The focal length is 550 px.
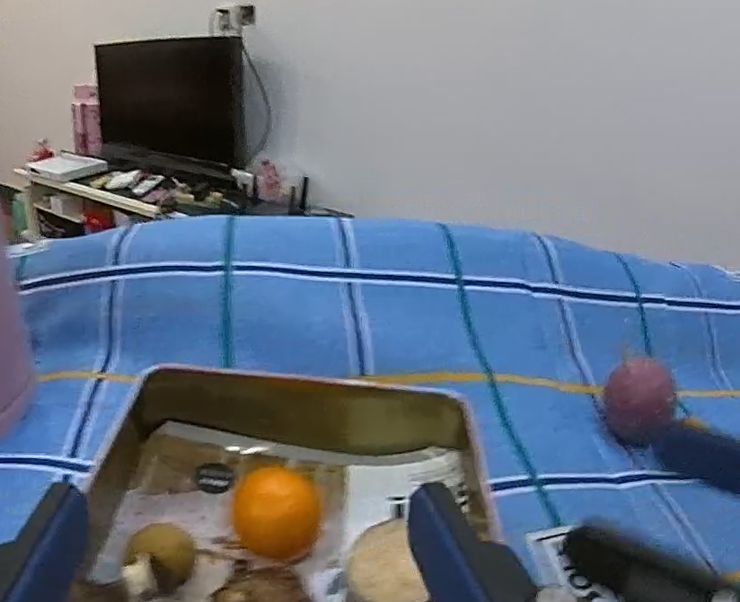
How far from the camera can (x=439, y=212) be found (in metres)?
1.55

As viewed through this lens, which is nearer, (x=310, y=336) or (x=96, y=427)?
(x=96, y=427)

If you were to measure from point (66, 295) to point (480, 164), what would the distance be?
4.186 ft

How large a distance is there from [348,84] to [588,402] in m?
1.42

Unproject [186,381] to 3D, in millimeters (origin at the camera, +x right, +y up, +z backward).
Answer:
(-84, -37, -241)

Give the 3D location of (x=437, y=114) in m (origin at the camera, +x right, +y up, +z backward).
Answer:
(0.202, 0.509, -1.450)

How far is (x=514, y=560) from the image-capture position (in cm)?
9.0

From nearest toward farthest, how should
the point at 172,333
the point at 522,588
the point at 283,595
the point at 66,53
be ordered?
1. the point at 522,588
2. the point at 283,595
3. the point at 172,333
4. the point at 66,53

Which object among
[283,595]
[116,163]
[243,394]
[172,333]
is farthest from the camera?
[116,163]

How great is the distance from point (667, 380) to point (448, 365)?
0.454ft

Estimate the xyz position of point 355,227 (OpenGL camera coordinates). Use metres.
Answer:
(-0.010, 0.052, -0.391)

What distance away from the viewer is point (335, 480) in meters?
0.25

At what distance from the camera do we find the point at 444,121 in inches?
56.96

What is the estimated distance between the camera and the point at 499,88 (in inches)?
52.63

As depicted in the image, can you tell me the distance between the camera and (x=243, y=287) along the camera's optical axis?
337mm

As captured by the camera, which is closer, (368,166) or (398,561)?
(398,561)

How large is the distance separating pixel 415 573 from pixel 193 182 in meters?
1.77

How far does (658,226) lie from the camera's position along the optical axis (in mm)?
1240

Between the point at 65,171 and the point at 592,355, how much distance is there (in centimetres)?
209.5

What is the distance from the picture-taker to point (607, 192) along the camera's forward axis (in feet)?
4.21

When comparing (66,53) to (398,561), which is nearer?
(398,561)

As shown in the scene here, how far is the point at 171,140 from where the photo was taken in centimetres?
180.1

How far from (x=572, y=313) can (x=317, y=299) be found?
0.19 m
